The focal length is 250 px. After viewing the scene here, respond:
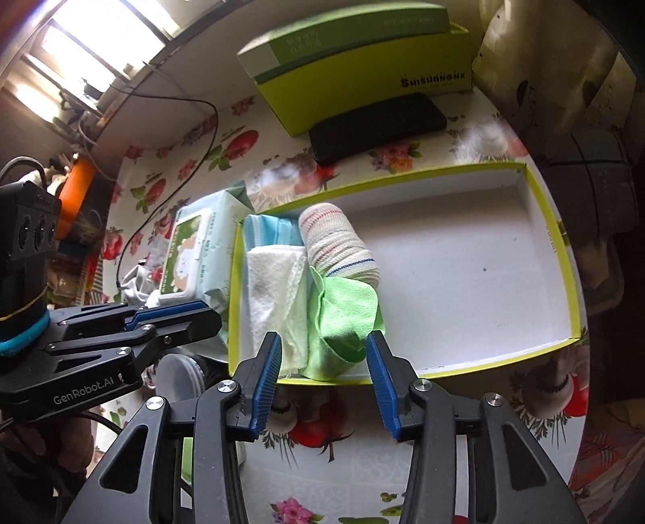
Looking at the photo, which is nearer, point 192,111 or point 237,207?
point 237,207

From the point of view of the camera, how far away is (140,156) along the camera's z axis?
44.6 centimetres

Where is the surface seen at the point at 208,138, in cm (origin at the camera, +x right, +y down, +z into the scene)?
(-23.2, -27.6, 41.3)

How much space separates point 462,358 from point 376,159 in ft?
0.69

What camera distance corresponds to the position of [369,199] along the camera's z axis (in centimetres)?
21.1

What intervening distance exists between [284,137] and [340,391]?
1.069ft

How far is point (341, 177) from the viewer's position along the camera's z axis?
0.824 ft

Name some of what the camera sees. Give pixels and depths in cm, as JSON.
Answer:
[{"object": "striped bandage roll", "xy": [338, 245], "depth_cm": 17.5}, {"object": "rolled white towel", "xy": [275, 290], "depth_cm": 18.6}, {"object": "blue face mask", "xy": [269, 234], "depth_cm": 21.5}, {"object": "crumpled green cloth", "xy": [347, 310], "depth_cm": 14.4}]

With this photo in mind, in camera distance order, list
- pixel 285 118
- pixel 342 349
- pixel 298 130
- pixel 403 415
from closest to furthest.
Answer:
pixel 403 415 → pixel 342 349 → pixel 285 118 → pixel 298 130

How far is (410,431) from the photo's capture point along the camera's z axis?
0.06m

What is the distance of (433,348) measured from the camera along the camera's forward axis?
16.7 cm

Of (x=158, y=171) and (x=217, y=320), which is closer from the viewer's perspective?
(x=217, y=320)

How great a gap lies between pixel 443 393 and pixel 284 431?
0.18 metres

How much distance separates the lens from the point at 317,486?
164mm

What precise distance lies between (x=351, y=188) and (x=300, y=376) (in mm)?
160

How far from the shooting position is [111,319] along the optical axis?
0.12 meters

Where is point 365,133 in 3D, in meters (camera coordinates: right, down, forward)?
(0.049, -0.160, 0.248)

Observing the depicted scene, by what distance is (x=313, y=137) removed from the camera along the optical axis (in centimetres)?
27.8
